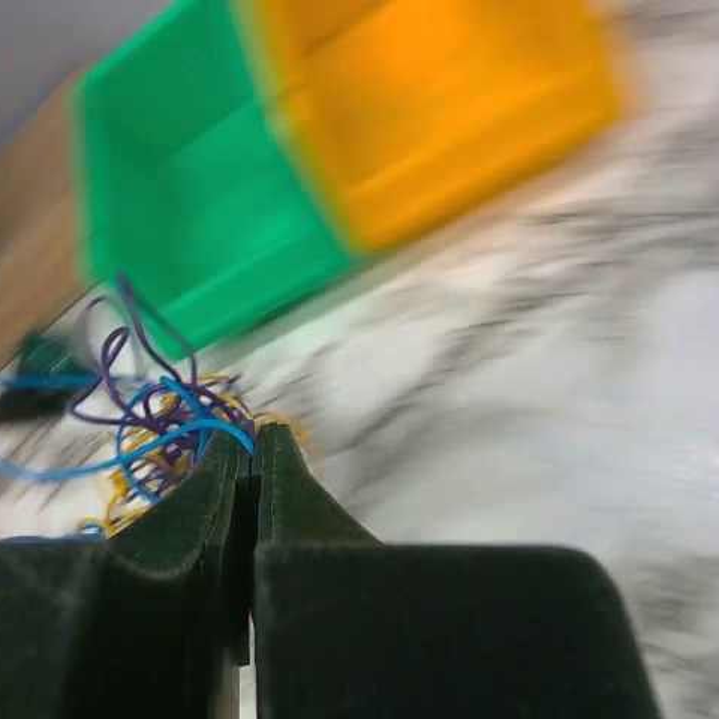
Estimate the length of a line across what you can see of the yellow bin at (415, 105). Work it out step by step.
Physical size ≈ 13.2 cm
Opposite edges: (273, 125), (605, 125)
Size in pixels = 605 − 273 = 332 px
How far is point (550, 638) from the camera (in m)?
0.030
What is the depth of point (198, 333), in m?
0.300
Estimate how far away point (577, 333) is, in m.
0.236
